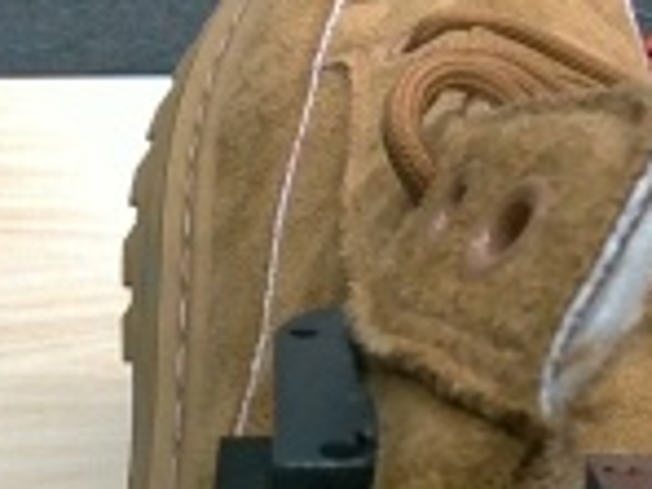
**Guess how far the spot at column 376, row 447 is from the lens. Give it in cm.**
7.9 cm

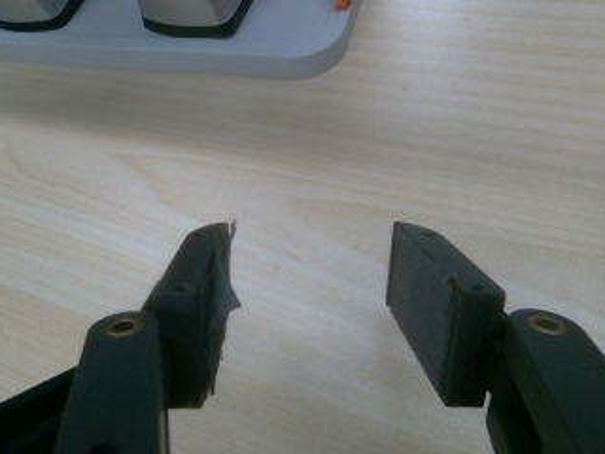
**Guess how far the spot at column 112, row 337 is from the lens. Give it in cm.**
6.3 cm

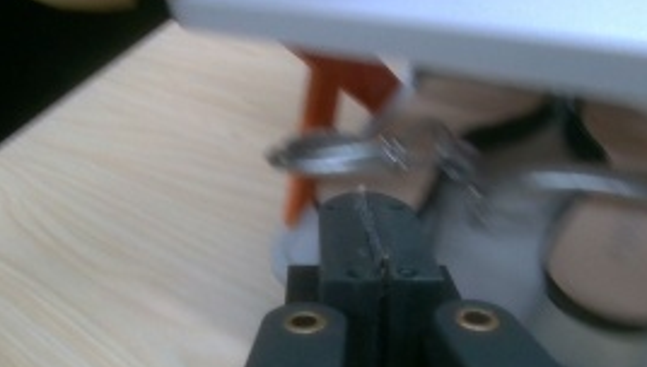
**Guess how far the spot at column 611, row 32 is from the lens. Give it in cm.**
11.4 cm

